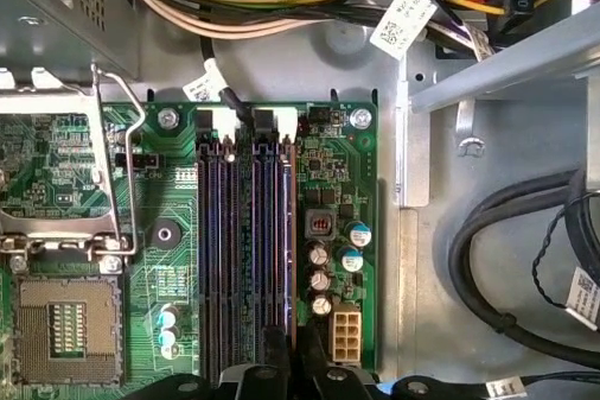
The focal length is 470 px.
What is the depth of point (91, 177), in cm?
17.7
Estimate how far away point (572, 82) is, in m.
0.14
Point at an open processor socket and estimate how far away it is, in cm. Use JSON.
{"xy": [64, 327], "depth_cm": 17.9}
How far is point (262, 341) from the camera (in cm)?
15.5
